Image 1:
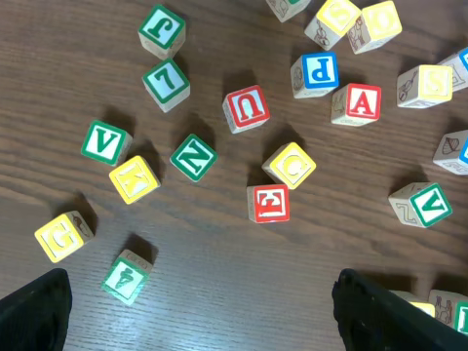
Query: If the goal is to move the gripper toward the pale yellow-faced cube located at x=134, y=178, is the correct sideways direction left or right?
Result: Left.
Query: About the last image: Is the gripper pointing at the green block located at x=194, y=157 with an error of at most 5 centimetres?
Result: Yep.
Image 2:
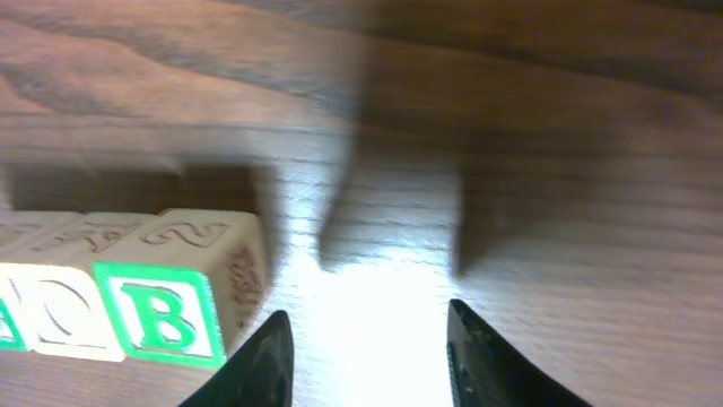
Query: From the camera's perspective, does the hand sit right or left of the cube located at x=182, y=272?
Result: Right.
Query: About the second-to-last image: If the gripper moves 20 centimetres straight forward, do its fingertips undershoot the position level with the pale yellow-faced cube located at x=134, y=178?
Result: Nope.
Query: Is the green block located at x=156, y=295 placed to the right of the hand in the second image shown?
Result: Nope.
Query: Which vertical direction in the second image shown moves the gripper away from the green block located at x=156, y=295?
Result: Down.
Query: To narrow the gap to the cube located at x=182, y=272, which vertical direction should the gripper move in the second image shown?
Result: Up.
